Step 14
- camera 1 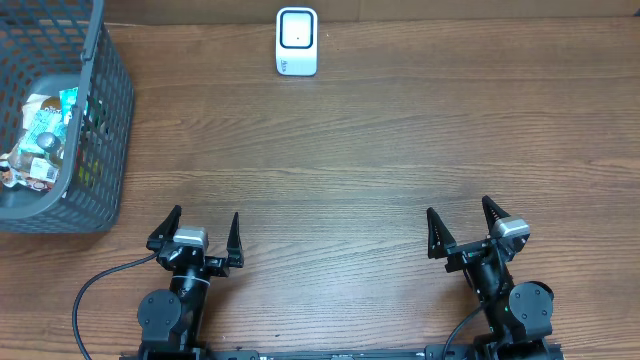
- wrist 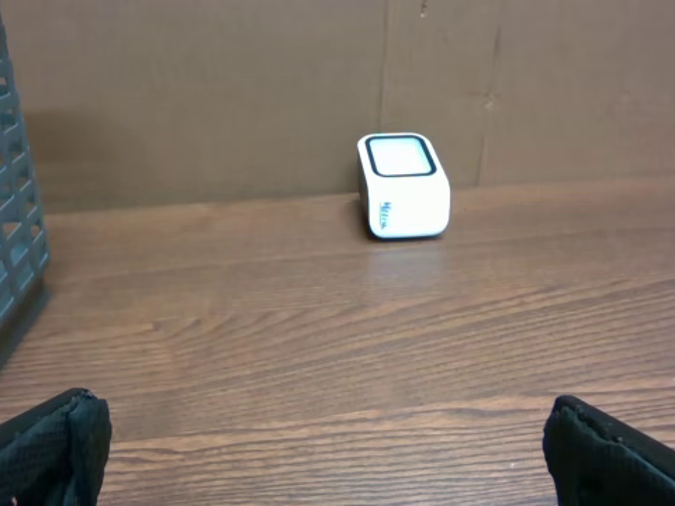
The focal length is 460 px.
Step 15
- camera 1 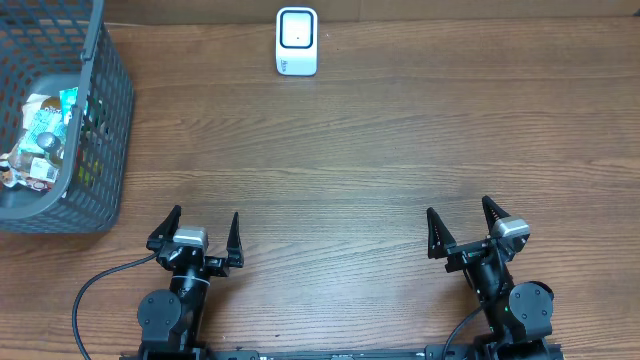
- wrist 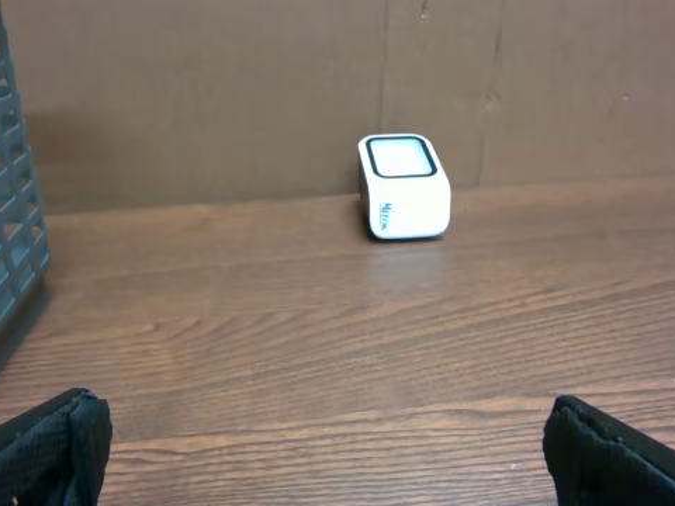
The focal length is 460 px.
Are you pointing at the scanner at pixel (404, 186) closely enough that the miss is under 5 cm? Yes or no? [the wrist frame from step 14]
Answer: no
